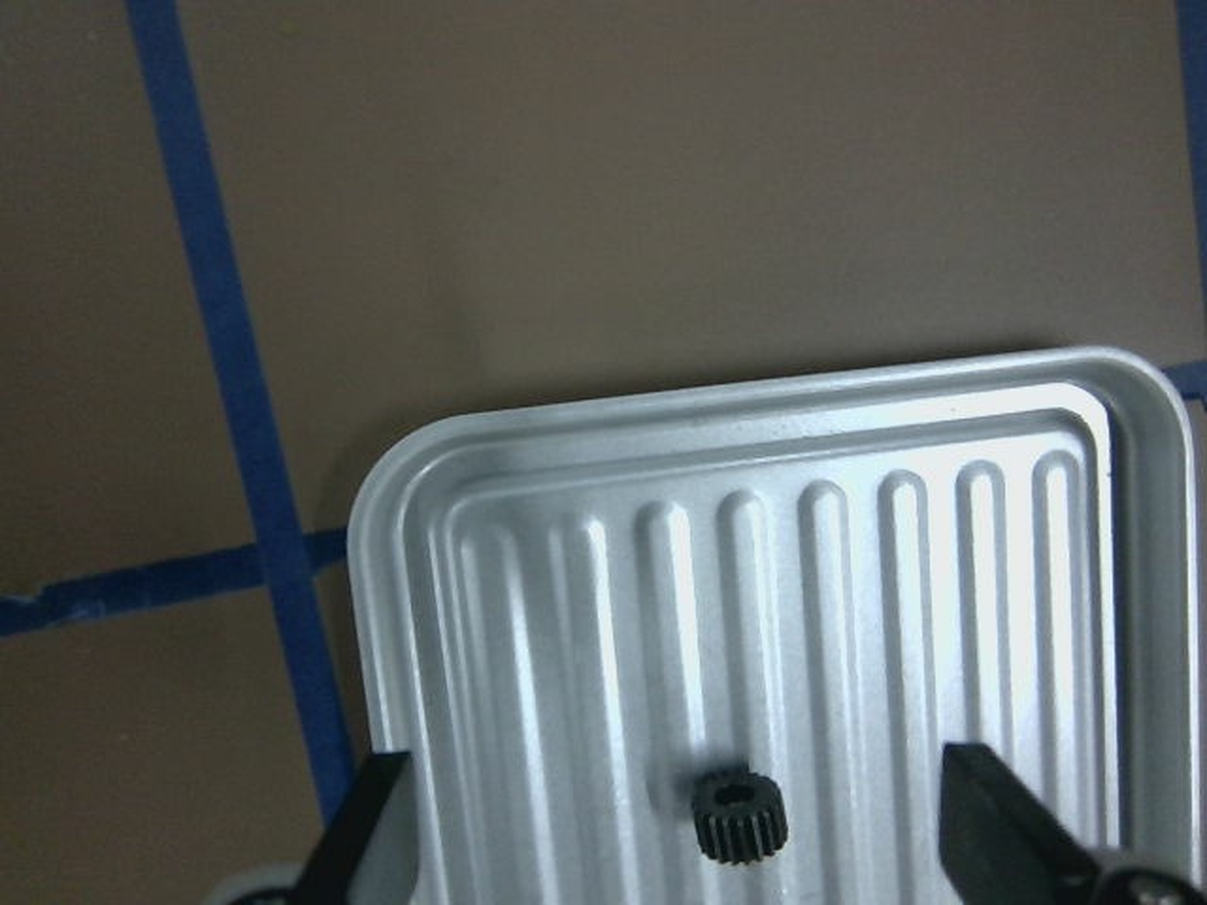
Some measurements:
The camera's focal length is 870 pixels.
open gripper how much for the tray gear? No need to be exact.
21 mm

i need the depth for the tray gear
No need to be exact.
197 mm

